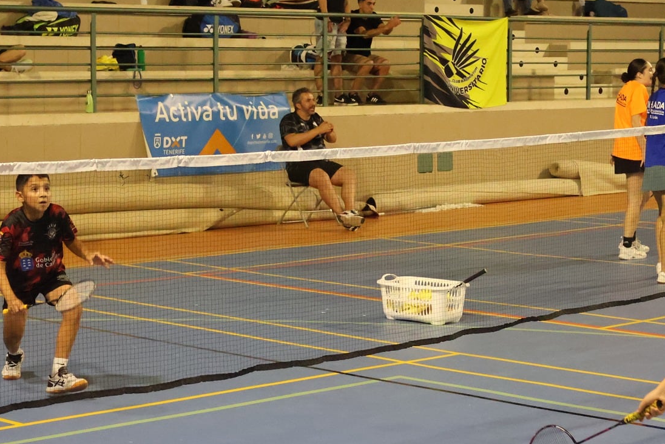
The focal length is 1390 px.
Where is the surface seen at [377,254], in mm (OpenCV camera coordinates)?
(455, 335, 14224)

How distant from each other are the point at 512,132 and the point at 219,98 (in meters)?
5.41

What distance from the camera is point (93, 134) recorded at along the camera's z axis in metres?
16.3

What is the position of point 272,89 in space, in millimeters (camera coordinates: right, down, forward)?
(-831, -1820, 19143)

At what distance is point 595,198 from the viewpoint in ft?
65.4

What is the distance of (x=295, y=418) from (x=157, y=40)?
11.7m

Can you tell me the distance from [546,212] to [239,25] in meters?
4.95

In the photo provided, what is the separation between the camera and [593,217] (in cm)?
1755

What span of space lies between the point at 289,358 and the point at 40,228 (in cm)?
186

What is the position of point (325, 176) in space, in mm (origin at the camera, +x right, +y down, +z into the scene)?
(-83, -536, 16379)

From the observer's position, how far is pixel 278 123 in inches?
697

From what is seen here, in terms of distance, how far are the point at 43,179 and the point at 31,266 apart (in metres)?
0.54

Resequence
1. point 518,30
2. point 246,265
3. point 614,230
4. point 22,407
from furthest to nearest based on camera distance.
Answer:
1. point 518,30
2. point 614,230
3. point 246,265
4. point 22,407

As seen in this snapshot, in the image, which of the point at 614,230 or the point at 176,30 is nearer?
the point at 614,230

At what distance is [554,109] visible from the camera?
2133 cm

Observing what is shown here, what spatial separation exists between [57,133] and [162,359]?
7414 millimetres

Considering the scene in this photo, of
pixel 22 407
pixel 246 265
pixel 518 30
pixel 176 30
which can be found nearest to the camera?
pixel 22 407

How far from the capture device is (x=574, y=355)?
30.4ft

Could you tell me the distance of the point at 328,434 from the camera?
7.26 metres

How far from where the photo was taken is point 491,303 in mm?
11335

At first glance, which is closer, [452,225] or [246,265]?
[246,265]

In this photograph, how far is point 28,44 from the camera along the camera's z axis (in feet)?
55.9

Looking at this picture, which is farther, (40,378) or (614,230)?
(614,230)
